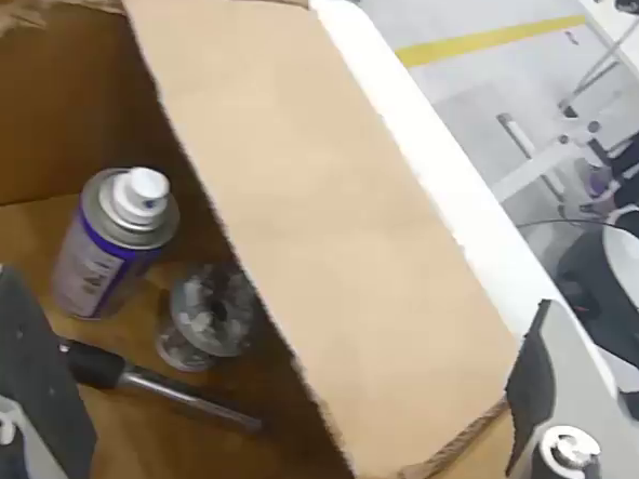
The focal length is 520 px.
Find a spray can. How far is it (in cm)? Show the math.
Position in the image: (111, 243)
Endpoints: (70, 227), (157, 258)
Apparent span = sqrt((157 - 70)**2 + (258 - 227)**2) = 92 px
Physical span ~ 4.3 cm
Distance = focal length * physical span / apparent span = 520 * 4.3 / 92 = 24.3 cm
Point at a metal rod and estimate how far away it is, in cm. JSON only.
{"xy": [187, 396], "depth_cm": 30.0}
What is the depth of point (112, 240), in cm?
22.9
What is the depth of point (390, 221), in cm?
24.8
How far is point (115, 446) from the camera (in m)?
0.281
